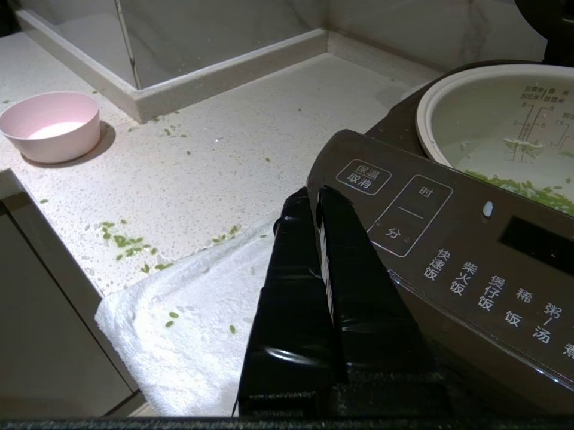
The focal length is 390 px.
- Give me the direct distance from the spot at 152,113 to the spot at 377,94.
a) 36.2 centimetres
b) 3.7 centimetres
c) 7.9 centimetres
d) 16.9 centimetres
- a
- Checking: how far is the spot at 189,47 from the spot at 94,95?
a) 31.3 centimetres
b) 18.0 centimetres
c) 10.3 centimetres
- b
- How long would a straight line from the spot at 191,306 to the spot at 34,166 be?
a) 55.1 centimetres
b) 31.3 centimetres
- b
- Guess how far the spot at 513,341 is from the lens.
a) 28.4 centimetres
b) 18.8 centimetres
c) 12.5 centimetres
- c
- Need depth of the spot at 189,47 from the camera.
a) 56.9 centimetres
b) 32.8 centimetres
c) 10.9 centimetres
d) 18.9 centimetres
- a
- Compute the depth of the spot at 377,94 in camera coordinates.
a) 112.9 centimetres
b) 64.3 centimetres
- b
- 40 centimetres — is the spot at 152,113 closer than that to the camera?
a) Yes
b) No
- b
